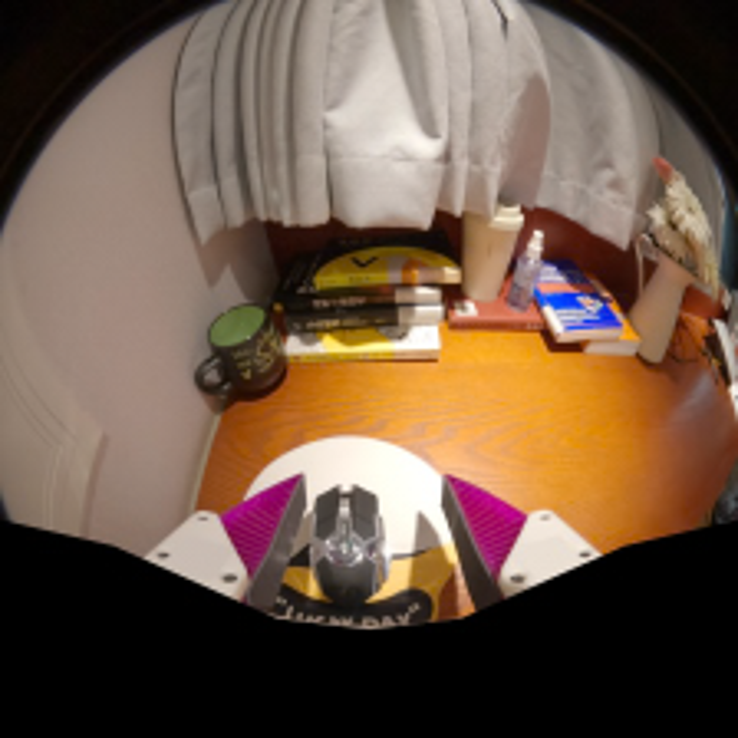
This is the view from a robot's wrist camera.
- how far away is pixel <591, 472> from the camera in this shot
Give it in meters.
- 0.254 m
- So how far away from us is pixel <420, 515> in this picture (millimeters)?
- 255 mm
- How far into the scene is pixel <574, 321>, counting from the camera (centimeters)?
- 35.7 cm
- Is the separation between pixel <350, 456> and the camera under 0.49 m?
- yes
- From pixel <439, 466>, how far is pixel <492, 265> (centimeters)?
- 29.1 cm
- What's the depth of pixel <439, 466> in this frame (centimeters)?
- 29.3 cm
